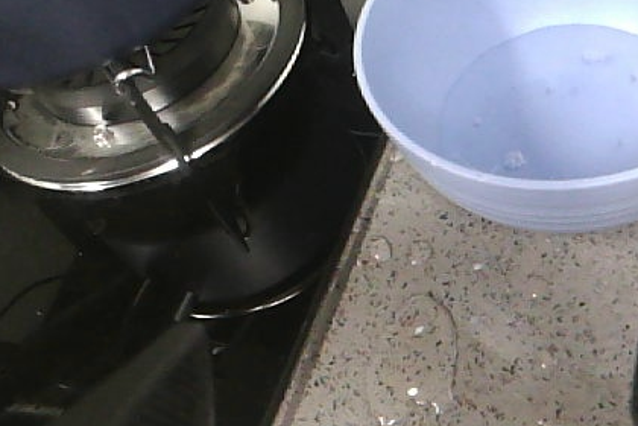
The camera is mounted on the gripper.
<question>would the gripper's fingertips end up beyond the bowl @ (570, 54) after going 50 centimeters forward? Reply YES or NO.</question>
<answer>YES</answer>
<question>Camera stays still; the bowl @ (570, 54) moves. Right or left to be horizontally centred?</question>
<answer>left</answer>
